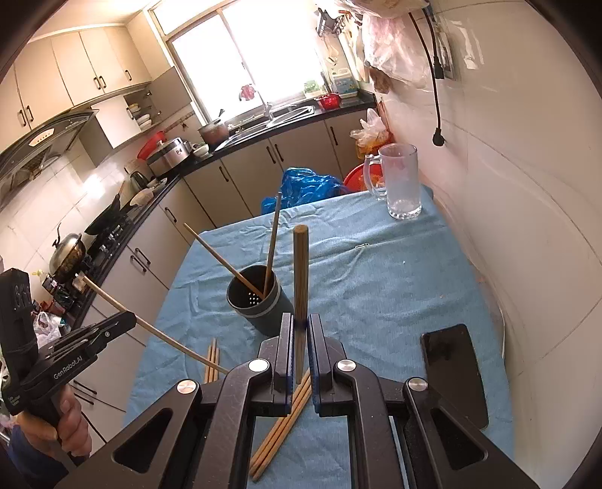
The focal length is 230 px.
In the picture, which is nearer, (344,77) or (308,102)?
(344,77)

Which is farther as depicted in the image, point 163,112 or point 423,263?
point 163,112

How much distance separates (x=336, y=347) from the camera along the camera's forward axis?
9.5cm

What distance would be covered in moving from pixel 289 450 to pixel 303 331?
0.802 feet

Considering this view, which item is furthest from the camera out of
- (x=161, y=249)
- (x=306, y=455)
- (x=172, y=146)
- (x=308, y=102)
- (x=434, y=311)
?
(x=308, y=102)

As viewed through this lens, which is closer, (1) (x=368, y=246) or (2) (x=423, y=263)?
(2) (x=423, y=263)

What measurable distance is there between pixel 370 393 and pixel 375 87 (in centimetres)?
105.7

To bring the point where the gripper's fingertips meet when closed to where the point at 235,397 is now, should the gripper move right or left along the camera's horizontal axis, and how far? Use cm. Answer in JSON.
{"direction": "left", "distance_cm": 2.1}

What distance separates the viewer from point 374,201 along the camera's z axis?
530 mm

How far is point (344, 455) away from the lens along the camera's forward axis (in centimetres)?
20.8

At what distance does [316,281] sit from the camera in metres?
0.425

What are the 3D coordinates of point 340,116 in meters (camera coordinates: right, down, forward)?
(0.259, -0.847, 1.162)

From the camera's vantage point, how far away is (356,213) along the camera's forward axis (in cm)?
52.6

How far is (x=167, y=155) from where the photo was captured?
134.2 cm

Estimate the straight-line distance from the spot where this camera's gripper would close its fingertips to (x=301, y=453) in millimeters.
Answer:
238

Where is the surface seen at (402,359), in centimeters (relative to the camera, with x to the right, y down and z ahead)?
(14.6, 13.8, 27.4)

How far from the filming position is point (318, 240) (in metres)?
0.506

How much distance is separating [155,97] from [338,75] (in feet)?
5.201

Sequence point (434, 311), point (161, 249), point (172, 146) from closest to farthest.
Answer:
point (434, 311)
point (161, 249)
point (172, 146)

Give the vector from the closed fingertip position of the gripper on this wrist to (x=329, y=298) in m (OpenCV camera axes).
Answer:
(0.054, 0.030, 0.261)

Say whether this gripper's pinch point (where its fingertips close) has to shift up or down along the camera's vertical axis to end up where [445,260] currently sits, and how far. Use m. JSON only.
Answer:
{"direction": "up", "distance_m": 0.036}

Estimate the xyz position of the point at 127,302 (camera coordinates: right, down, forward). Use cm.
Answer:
(-85.5, 21.5, 92.2)

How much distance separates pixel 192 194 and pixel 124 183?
554 millimetres

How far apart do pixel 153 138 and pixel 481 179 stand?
7.001ft

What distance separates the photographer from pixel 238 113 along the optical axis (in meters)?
1.693

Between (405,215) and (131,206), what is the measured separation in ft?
5.691

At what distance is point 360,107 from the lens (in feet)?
3.624
